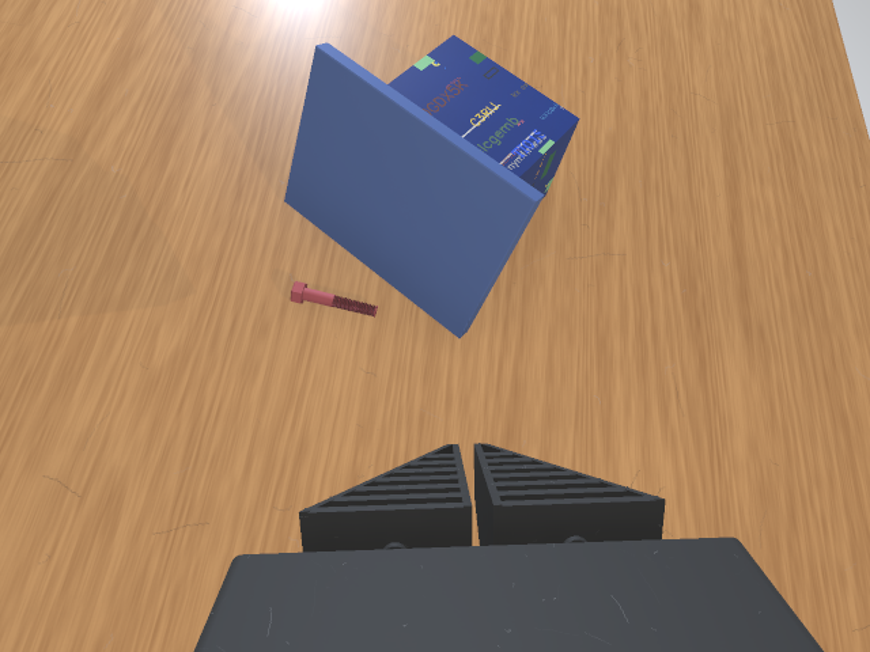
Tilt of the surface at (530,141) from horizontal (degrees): 0
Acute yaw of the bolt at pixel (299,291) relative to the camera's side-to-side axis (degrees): 12
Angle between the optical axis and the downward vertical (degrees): 28
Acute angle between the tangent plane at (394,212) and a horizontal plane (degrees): 71
